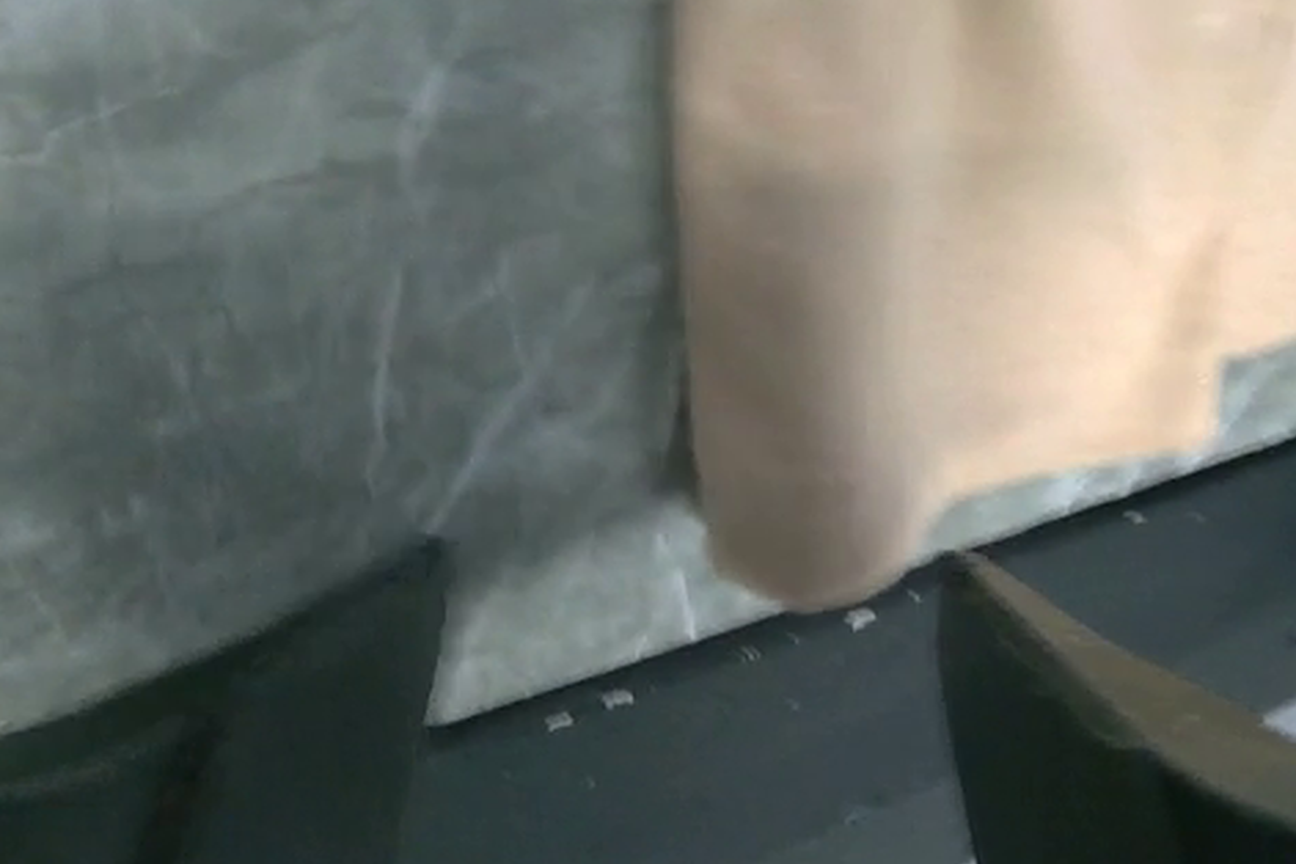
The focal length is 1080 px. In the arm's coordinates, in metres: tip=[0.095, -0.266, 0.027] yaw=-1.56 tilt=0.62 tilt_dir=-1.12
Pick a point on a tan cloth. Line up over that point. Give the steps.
Tan cloth: pixel (1093, 83)
Going straight down, the gripper lands at: (624, 497)
Offset right in the picture ≈ 0.083 m
Offset up in the picture ≈ 0.050 m
Picture right, in the arm's axes = (cos(yaw), sin(yaw)) = (cos(-1.56), sin(-1.56)) = (0.011, -1.000)
Picture up, in the arm's axes = (-sin(yaw), cos(yaw)) = (1.000, 0.011)
Move = offset right * picture right + offset up * picture up = 0.083 * (0.011, -1.000) + 0.050 * (1.000, 0.011) = (0.051, -0.082) m
New position = tip + move = (0.095, -0.266) + (0.051, -0.082) = (0.146, -0.348) m
Length of the move = sqrt(0.051^2 + (-0.082)^2) = 0.097 m
Lined up already (within 0.02 m)? 0.097 >= 0.02, so no
